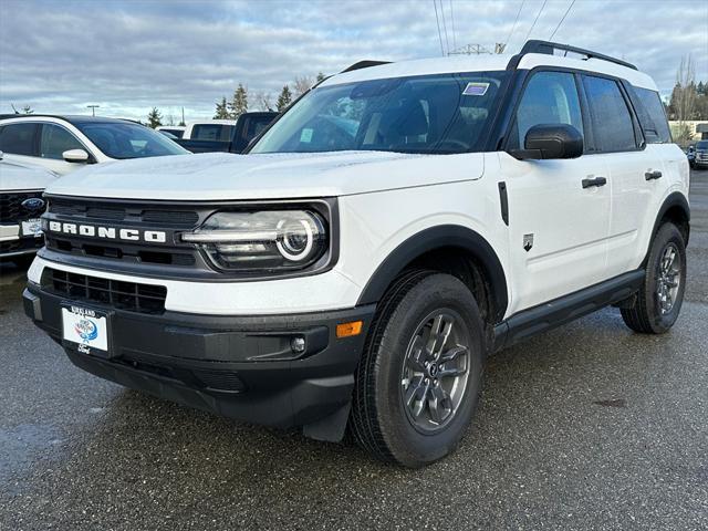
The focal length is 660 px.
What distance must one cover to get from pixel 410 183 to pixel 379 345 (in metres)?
0.67

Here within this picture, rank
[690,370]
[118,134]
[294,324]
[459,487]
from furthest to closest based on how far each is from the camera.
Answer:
[118,134]
[690,370]
[459,487]
[294,324]

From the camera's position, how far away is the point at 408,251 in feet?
8.70

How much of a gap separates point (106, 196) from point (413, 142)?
1.59 meters

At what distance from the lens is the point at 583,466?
296 cm

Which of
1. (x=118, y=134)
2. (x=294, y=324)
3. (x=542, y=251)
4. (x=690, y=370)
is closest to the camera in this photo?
(x=294, y=324)

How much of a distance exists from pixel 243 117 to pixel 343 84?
8.05 meters

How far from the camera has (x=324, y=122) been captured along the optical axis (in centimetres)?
398

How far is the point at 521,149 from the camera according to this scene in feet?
10.9

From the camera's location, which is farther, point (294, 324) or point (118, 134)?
point (118, 134)

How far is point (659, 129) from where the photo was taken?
5.08 metres

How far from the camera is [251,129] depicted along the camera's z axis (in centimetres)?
1197

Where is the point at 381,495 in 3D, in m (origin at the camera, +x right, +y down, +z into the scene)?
(0.11, 0.94, 2.73)

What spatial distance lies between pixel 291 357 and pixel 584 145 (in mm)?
2508

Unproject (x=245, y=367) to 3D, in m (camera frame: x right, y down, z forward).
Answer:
(-0.39, 0.36, 2.35)

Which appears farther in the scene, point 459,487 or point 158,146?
point 158,146

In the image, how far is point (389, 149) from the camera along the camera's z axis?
11.4ft

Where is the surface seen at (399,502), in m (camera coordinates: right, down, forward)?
(0.18, 0.95, 2.67)

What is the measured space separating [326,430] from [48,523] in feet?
3.63

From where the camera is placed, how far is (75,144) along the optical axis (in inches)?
316

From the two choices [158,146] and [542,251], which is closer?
[542,251]

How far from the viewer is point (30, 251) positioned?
21.6ft

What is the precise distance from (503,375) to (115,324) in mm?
2486
